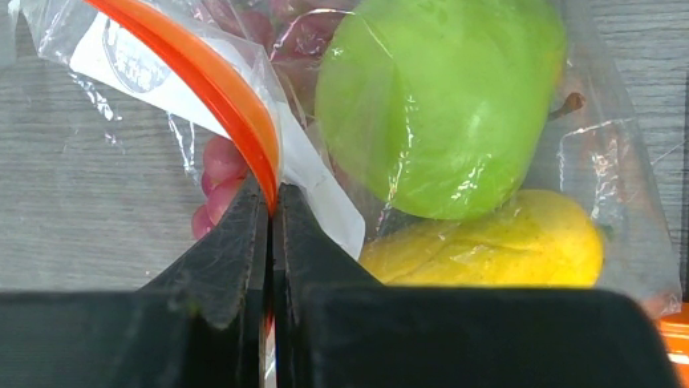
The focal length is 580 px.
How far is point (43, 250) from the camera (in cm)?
29.1
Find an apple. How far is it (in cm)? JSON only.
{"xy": [441, 69], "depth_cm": 15.8}
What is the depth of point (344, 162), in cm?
16.9
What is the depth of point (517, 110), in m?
0.157
